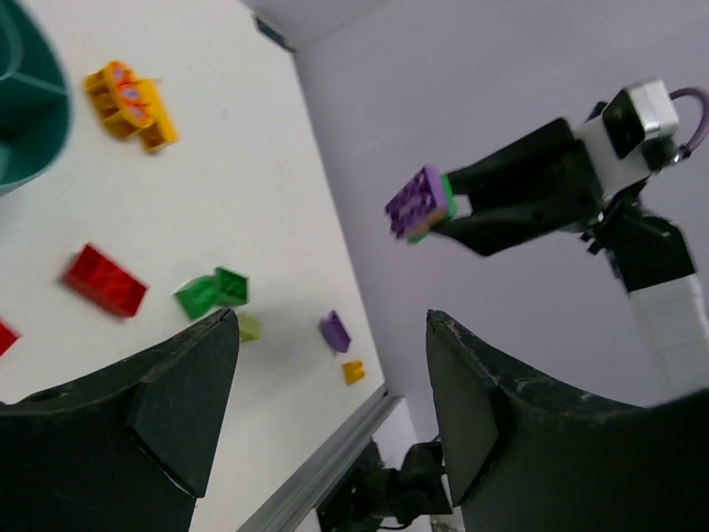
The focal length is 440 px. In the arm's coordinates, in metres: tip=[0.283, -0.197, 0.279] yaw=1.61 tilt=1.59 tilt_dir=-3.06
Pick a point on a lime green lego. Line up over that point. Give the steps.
Lime green lego: pixel (249, 326)
Where the gripper would land: left of the image
Error right in the image ≈ 0.190 m
Error up in the image ≈ 0.182 m
Image right, in the arm's axes = (cos(yaw), sin(yaw)) = (cos(1.61), sin(1.61)) = (-0.039, 0.999)
Image up, in the arm's axes = (-sin(yaw), cos(yaw)) = (-0.999, -0.039)
Move = error right · image right + error up · image up = 0.190 · (-0.039, 0.999) + 0.182 · (-0.999, -0.039) = (-0.189, 0.183) m
New position = tip + move = (0.283, -0.197) + (-0.189, 0.183) = (0.094, -0.014) m
Length of the move = √((-0.189)² + 0.183²) = 0.263 m
Already lined up (within 0.02 m)? 0.263 ≥ 0.02, so no
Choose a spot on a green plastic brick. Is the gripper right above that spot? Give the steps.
Green plastic brick: pixel (197, 296)
Where the gripper would land: left of the image
Error right in the image ≈ 0.122 m
Error up in the image ≈ 0.179 m
Image right, in the arm's axes = (cos(yaw), sin(yaw)) = (cos(1.61), sin(1.61)) = (-0.039, 0.999)
Image up, in the arm's axes = (-sin(yaw), cos(yaw)) = (-0.999, -0.039)
Move = error right · image right + error up · image up = 0.122 · (-0.039, 0.999) + 0.179 · (-0.999, -0.039) = (-0.184, 0.115) m
New position = tip + move = (0.283, -0.197) + (-0.184, 0.115) = (0.099, -0.082) m
Length of the move = √((-0.184)² + 0.115²) = 0.217 m
Lined up (within 0.02 m)? 0.217 ≥ 0.02, so no
